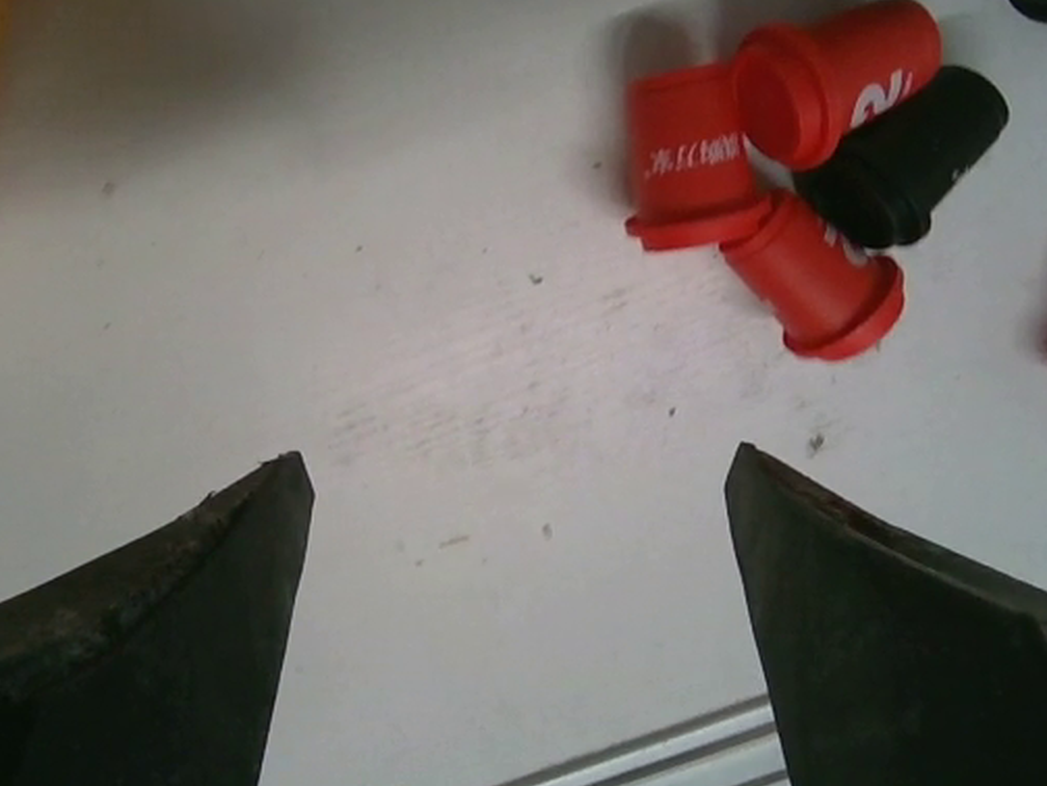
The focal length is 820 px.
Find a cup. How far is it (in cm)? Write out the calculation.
Pixel: (809, 84)
Opposite edges: (741, 107), (940, 63)
Apparent span = sqrt((940 - 741)^2 + (107 - 63)^2) = 204 px
Actual span: about 5.0 cm
Depth = focal length * actual span / apparent span = 820 * 5.0 / 204 = 20.1 cm
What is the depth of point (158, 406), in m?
0.24
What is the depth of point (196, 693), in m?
0.10
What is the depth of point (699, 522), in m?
0.28
